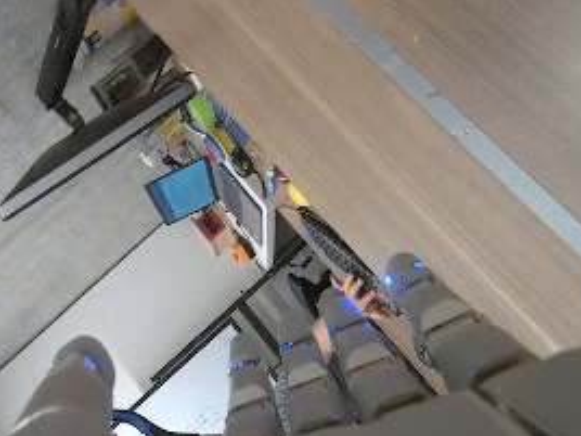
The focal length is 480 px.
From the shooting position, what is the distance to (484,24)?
0.250 meters

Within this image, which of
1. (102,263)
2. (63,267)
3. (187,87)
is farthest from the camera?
(102,263)

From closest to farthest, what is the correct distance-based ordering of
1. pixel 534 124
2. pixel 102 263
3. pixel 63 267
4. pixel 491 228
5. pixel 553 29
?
1. pixel 553 29
2. pixel 534 124
3. pixel 491 228
4. pixel 63 267
5. pixel 102 263

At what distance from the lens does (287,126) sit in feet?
1.587

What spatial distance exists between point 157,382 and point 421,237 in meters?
1.691

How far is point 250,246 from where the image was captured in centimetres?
193.9

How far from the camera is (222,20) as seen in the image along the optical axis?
453 mm

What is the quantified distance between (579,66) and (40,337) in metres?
2.392

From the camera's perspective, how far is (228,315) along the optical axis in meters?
1.980

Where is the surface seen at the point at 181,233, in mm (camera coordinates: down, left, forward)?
(69, 542, 2306)

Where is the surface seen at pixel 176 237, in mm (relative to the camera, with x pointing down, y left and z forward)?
(88, 563, 2300)

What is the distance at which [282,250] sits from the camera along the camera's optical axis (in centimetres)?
201.4

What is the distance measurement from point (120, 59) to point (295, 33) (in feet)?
3.436

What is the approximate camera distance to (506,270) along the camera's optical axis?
34.9 cm

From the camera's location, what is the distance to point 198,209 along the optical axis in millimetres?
1670

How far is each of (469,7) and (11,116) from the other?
125.8cm

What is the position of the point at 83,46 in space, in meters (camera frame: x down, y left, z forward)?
(-0.372, 0.498, 1.142)

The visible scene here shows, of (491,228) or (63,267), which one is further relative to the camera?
(63,267)

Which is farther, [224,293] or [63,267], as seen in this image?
[224,293]

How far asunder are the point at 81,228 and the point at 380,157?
1666mm

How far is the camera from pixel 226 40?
0.473 metres

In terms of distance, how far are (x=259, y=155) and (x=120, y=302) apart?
4.408 ft

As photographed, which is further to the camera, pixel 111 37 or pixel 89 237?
pixel 89 237
